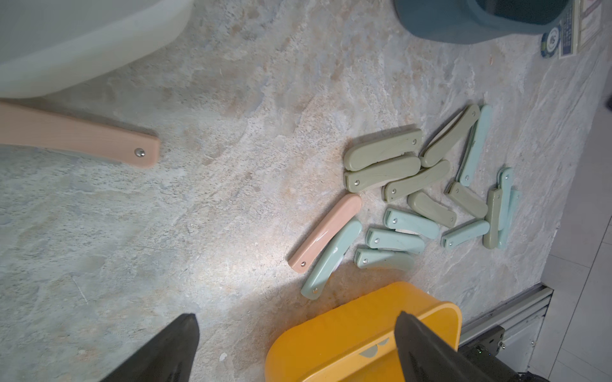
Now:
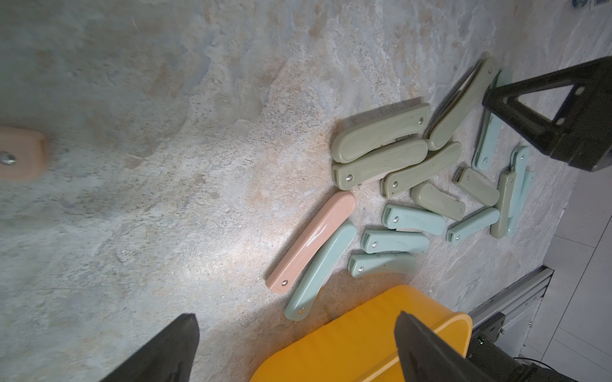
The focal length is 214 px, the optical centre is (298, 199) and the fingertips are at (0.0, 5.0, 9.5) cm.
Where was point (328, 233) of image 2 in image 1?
[338, 226]
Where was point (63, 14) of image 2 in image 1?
[182, 67]
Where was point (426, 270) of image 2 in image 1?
[423, 271]
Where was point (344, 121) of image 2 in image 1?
[354, 139]
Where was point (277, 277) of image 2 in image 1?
[297, 259]
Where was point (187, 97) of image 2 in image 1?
[246, 119]
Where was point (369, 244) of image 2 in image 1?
[372, 240]
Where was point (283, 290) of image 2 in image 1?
[302, 270]
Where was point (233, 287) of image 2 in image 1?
[263, 264]
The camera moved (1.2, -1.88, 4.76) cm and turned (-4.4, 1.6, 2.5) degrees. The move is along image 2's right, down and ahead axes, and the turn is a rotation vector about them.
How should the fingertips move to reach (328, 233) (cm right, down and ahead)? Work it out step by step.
Same point in image 1: (338, 226)
Lens distortion: small
Corrected for the turn = (338, 226) rotated by (4.4, -1.6, -2.5) degrees = (332, 208)
Shift in y = 208 − 233 = -25 px
Pixels from centre = 208 − 199 = 9 px
Depth = (focal length × move down − pixels from centre × move ahead) ÷ shift = (214 × (-1.88) − 9 × 4.76) ÷ (-25) = (-402.32 − 42.84) ÷ (-25) = -445.16 ÷ (-25) = 17.8 cm
Right of the camera ≈ 2.5 cm
Down from the camera ≈ 2.6 cm
From the fingertips = (right, down, depth) − fingertips = (2.5, 2.6, 17.8) − (0.0, 5.0, 9.5) = (2.5, -2.4, 8.3) cm
Is that point where the fingertips would close? no
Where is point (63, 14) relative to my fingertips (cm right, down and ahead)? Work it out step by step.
Same point in image 1: (182, 67)
Lens distortion: small
Corrected for the turn = (182, 67) rotated by (4.4, -1.6, -2.5) degrees = (161, 46)
Shift in x = 161 − 63 = 98 px
Pixels from centre = 161 − 298 = -137 px
Depth = (focal length × move right − pixels from centre × move ahead) ÷ shift = (214 × 1.2 − (-137) × 4.76) ÷ 98 = (256.8 − (-652.12)) ÷ 98 = 908.92 ÷ 98 = 9.3 cm
Right of the camera ≈ -10.1 cm
Down from the camera ≈ -7.6 cm
From the fingertips = (right, down, depth) − fingertips = (-10.1, -7.6, 9.3) − (0.0, 5.0, 9.5) = (-10.1, -12.6, -0.2) cm
Is that point where the fingertips would close? no
